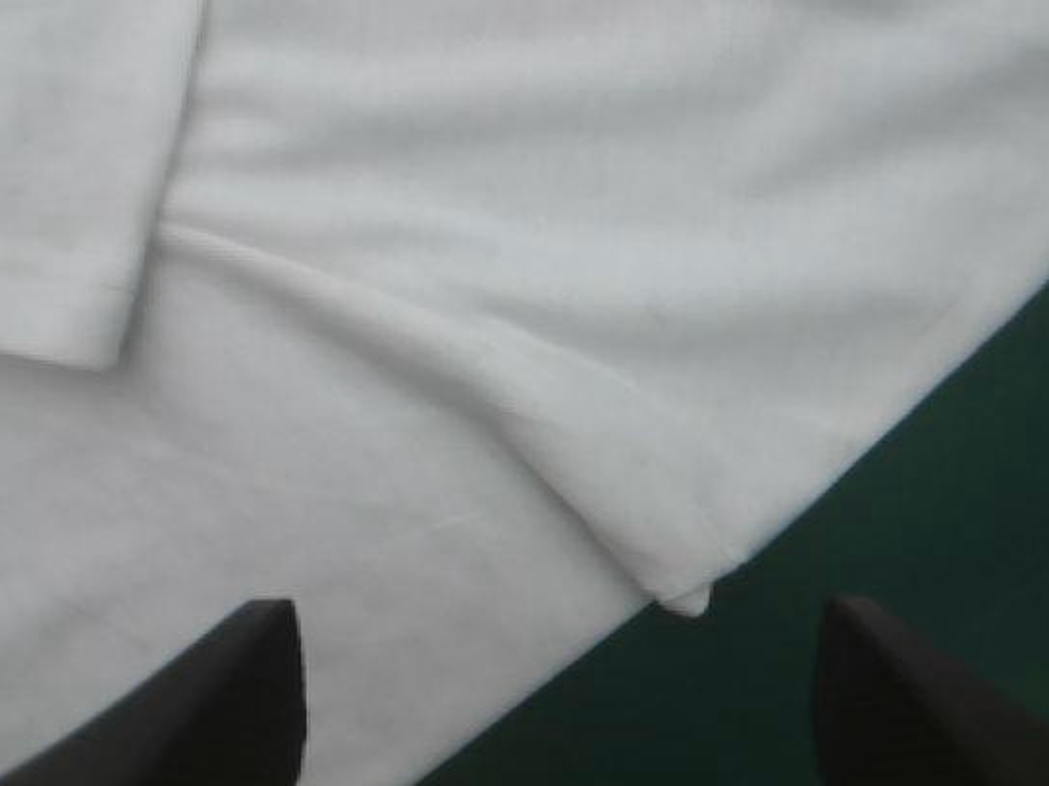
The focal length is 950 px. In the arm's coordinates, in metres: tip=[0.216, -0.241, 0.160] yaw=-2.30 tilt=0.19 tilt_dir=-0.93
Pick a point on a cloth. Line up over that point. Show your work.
Cloth: at (535, 297)
Where the gripper would land: (547, 504)
Error right in the picture ≈ -0.001 m
Error up in the picture ≈ 0.042 m
Picture right, in the arm's axes = (cos(yaw), sin(yaw)) = (cos(-2.30), sin(-2.30)) = (-0.666, -0.746)
Picture up, in the arm's axes = (-sin(yaw), cos(yaw)) = (0.746, -0.666)
Move = error right × picture right + error up × picture up = -0.001 × (-0.666, -0.746) + 0.042 × (0.746, -0.666) = (0.032, -0.027) m
New position = tip + move = (0.216, -0.241) + (0.032, -0.027) = (0.248, -0.268) m
Distance to move = √(0.032² + (-0.027)²) = 0.042 m
Lined up before moving (within 0.02 m)? 0.042 ≥ 0.02, so no
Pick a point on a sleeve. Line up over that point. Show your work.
Sleeve: at (64, 87)
Where the gripper would land: (547, 504)
Error right in the picture ≈ -0.087 m
Error up in the picture ≈ 0.083 m
Picture right, in the arm's axes = (cos(yaw), sin(yaw)) = (cos(-2.30), sin(-2.30)) = (-0.666, -0.746)
Picture up, in the arm's axes = (-sin(yaw), cos(yaw)) = (0.746, -0.666)
Move = error right × picture right + error up × picture up = -0.087 × (-0.666, -0.746) + 0.083 × (0.746, -0.666) = (0.120, 0.010) m
New position = tip + move = (0.216, -0.241) + (0.120, 0.010) = (0.336, -0.231) m
Distance to move = √(0.120² + 0.010²) = 0.120 m
Lined up before moving (within 0.02 m)? 0.120 ≥ 0.02, so no
